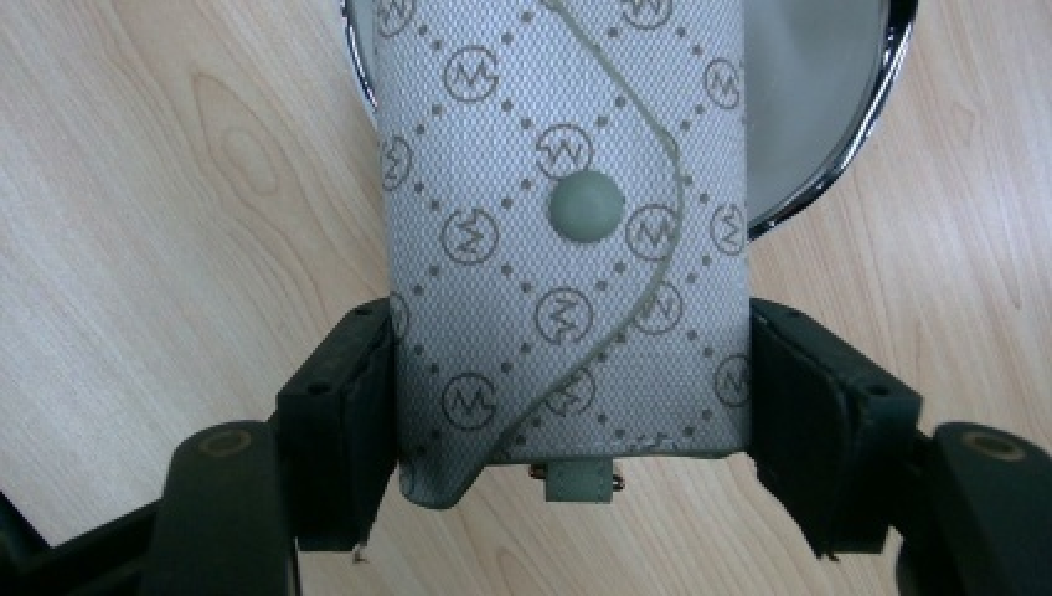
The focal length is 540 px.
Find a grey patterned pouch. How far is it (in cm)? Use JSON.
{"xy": [564, 237], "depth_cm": 7.9}
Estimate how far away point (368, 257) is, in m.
0.200
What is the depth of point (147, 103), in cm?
17.8
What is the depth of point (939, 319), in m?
0.262
